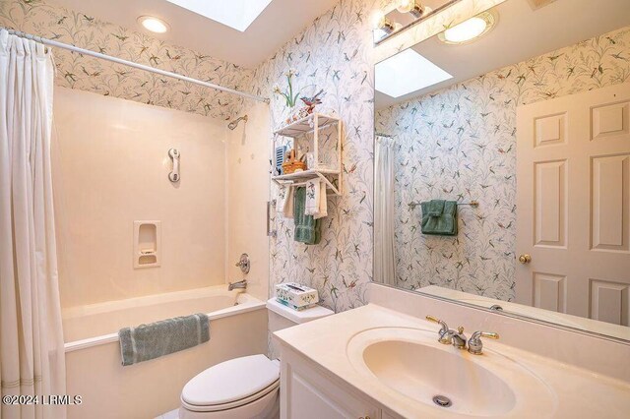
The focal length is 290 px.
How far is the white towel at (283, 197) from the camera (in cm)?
188.0
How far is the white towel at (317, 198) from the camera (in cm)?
154.4
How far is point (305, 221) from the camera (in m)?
1.706
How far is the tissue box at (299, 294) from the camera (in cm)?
165.7
